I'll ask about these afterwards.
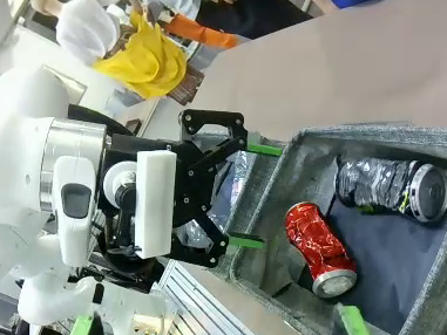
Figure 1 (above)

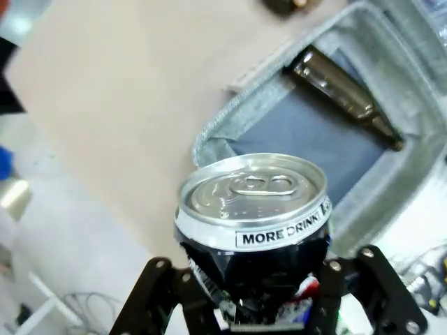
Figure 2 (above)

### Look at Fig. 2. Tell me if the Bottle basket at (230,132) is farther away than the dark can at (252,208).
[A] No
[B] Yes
B

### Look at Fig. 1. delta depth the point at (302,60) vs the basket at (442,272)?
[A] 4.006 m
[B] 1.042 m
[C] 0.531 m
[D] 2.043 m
C

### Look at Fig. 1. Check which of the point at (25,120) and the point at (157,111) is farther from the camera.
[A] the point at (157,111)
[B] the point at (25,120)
A

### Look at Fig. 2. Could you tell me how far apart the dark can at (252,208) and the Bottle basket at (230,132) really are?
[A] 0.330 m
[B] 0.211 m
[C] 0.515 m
B

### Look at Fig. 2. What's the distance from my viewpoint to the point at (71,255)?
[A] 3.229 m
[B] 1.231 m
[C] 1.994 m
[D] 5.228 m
B

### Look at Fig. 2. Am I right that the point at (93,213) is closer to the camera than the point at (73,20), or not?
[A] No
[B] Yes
A

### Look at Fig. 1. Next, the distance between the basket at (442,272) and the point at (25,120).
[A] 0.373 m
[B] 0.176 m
A

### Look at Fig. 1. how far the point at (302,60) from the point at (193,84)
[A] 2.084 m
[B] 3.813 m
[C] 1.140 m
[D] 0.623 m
A

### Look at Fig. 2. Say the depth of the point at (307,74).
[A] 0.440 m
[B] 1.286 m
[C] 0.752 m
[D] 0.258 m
D

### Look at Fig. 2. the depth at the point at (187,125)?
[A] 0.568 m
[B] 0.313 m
B

